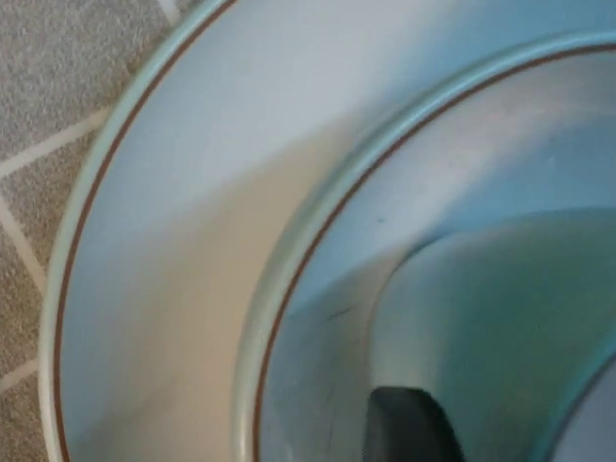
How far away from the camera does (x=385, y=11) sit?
0.17 metres

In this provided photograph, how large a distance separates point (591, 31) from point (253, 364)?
3.74 inches

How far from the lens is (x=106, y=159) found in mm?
152

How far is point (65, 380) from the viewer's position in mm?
159

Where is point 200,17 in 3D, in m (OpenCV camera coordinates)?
(-0.019, -0.038, 0.155)

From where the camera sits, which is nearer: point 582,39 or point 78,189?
point 78,189

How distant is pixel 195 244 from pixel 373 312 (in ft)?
0.12

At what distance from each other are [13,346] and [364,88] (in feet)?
0.28

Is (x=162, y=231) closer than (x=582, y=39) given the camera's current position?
Yes

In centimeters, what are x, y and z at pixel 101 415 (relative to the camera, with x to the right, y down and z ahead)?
(-3.9, 3.5, 16.5)

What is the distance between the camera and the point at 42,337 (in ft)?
0.51

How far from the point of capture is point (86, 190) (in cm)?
15.2

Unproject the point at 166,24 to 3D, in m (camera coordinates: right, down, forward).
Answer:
(-0.027, -0.039, 0.166)

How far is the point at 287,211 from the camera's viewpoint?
17.4 cm

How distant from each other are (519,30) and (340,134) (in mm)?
42

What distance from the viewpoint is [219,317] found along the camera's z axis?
0.569ft

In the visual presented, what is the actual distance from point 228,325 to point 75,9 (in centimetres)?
6.8

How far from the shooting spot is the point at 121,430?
0.551ft

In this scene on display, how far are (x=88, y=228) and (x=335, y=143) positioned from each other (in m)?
0.05

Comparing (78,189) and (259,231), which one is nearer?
(78,189)

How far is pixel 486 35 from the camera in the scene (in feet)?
0.59
